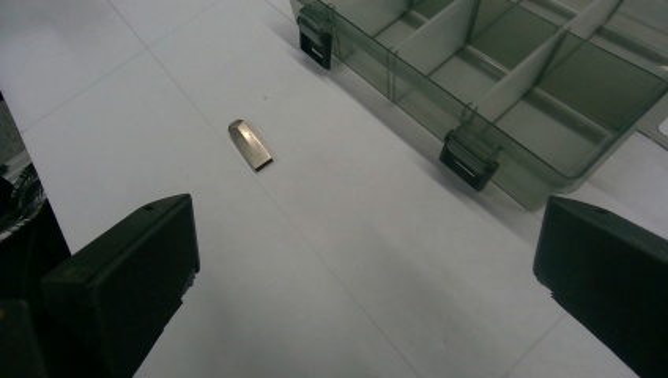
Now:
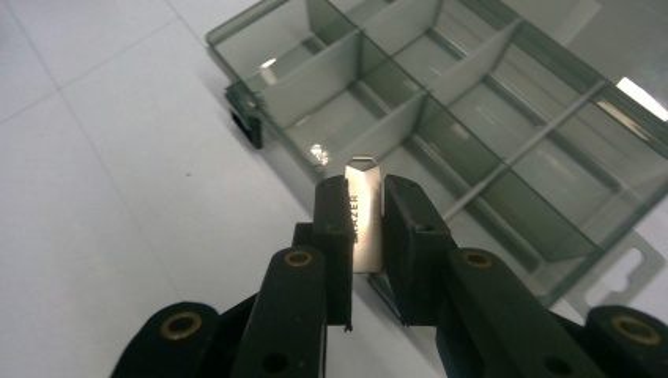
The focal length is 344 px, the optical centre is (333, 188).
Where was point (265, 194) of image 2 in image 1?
[335, 106]
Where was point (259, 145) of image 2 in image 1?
[327, 66]
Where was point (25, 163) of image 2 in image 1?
[124, 104]
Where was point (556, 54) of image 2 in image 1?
out of view
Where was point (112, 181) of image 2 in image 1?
[198, 110]
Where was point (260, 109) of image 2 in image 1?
[333, 17]
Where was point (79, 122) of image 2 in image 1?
[166, 69]
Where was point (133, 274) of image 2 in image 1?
[222, 180]
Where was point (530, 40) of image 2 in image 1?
out of view
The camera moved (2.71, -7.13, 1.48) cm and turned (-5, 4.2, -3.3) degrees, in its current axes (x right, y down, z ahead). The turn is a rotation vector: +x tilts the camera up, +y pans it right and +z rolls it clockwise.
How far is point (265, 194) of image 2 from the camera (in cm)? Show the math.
Same point in image 1: (335, 106)
Lens distortion: small
With the camera's turn undone = (335, 106) rotated by (5, -4.2, 3.3) degrees = (315, 73)
Parallax in y = 73 - 194 = -121 px
Pixels from centre = 73 - 188 = -115 px
Depth = (focal length * move down - pixels from centre * move ahead) / parallax = (344 * (-7.13) - (-115) * 1.48) / (-121) = (-2452.72 - (-170.2)) / (-121) = -2282.52 / (-121) = 18.9 cm
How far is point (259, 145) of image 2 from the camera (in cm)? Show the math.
Same point in image 1: (327, 66)
Lens distortion: small
With the camera's turn undone = (327, 66) rotated by (5, -4.2, 3.3) degrees = (309, 30)
Parallax in y = 30 - 145 = -115 px
Pixels from centre = 30 - 188 = -158 px
Depth = (focal length * move down - pixels from centre * move ahead) / parallax = (344 * (-7.13) - (-158) * 1.48) / (-115) = (-2452.72 - (-233.84)) / (-115) = -2218.88 / (-115) = 19.3 cm
